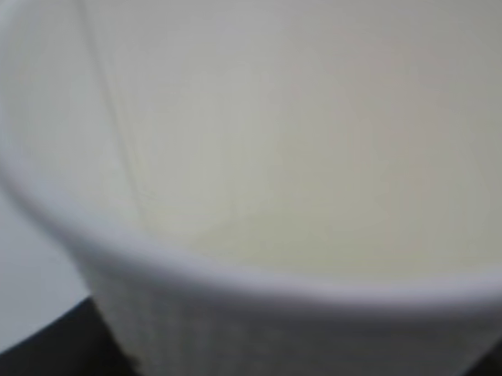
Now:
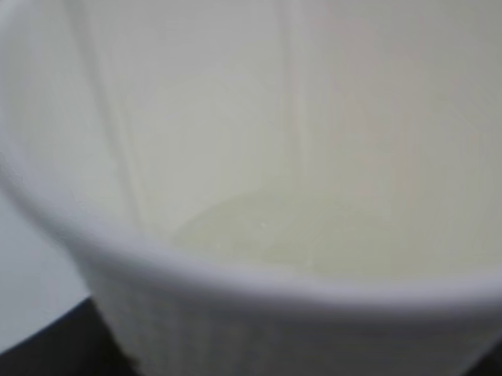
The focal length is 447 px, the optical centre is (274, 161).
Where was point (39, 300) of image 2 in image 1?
[37, 298]
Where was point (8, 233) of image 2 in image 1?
[6, 231]
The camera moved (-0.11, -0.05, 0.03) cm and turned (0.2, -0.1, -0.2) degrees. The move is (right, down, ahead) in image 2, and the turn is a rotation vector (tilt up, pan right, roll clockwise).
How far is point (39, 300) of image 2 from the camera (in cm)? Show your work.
Match in image 1: (37, 298)
Lens distortion: small
Corrected for the turn = (37, 298) rotated by (-0.2, 0.1, 0.2) degrees = (37, 299)
Shift in x = 37 - 39 = -2 px, too small to triangulate
Depth ≈ 27.0 cm
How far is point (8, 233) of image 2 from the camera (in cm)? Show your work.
Match in image 1: (6, 231)
Lens distortion: small
Corrected for the turn = (6, 231) rotated by (-0.2, 0.1, 0.2) degrees = (7, 232)
Shift in x = 7 - 8 = -1 px, too small to triangulate
Depth ≈ 31.1 cm
